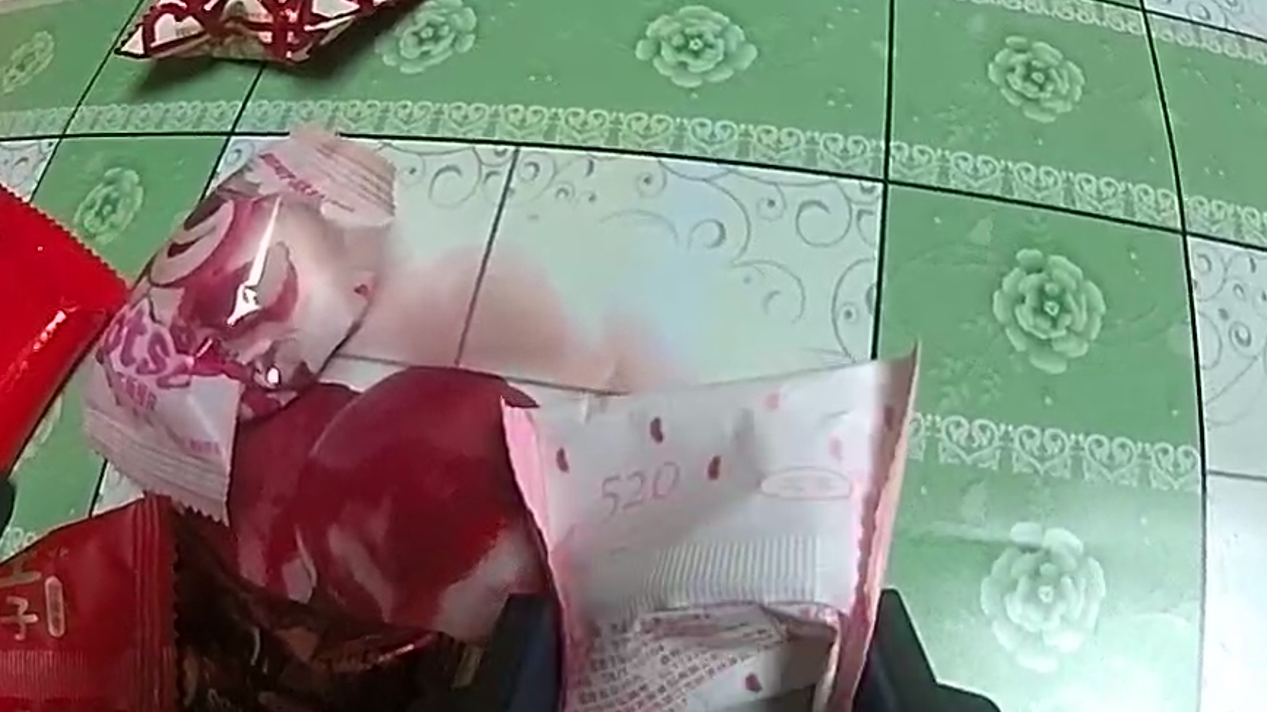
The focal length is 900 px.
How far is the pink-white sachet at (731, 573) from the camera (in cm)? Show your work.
Actual size ≈ 4.2 cm
Opposite edges: (708, 385), (748, 700)
Size in the image = sqrt((748 - 708)^2 + (700 - 385)^2) = 318 px
Distance from the camera = focal length * actual size / size in the image = 900 * 4.2 / 318 = 11.9 cm
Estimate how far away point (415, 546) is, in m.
0.134
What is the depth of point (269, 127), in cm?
16.8
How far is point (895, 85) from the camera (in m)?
0.162
